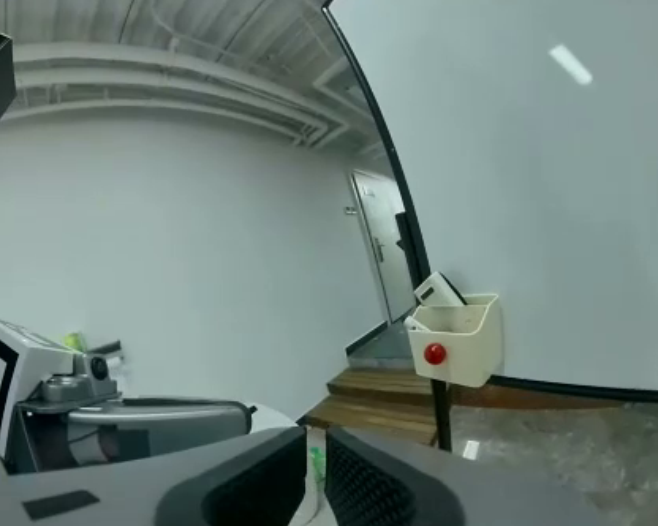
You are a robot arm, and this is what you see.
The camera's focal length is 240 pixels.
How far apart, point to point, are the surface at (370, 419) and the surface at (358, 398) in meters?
roughly 0.3 meters

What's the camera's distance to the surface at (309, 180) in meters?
roughly 2.6 meters

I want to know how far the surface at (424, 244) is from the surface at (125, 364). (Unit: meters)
roughly 1.5 meters

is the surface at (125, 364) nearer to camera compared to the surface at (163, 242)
yes

